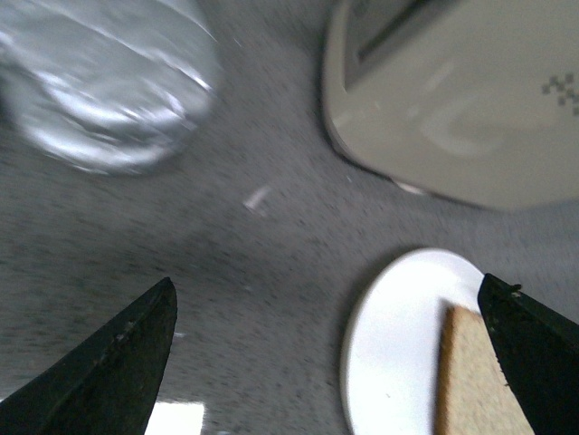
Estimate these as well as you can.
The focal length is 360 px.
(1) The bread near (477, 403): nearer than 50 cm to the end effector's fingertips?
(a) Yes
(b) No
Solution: a
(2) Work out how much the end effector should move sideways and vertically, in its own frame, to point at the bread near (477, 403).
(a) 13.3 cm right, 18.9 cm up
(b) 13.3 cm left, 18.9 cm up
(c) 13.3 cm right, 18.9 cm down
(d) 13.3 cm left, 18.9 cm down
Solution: c
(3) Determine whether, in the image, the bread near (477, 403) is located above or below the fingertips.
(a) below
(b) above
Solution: a
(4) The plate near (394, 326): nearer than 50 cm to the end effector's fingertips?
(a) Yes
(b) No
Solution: a
